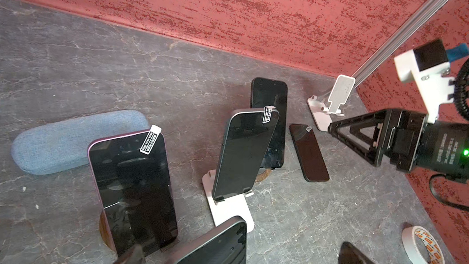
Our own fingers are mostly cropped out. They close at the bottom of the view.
Q1. How much further along its pointing direction must the tool tip go to reach the level of the purple-edged phone at column 133, row 186? I need it in inches.
A1. The approach-axis offset between the TCP and the purple-edged phone at column 133, row 186 is 4.3 inches.

Q2. The purple-edged phone at column 133, row 186 is to the right of the end effector, true? (Y/N)
A2. N.

Q3. How much does the wrist need to advance for the fingertips to be even with the blue fabric case at column 75, row 141? I need it in inches.
A3. Depth-wise, along the approach, the blue fabric case at column 75, row 141 lies in front of the fingers by 7.4 inches.

Q4. Where does the blue fabric case at column 75, row 141 sit laterally compared with the fingertips? I need it in inches.
A4. I need to move sideways to line up with the blue fabric case at column 75, row 141, and the move is 9.0 inches to the left.

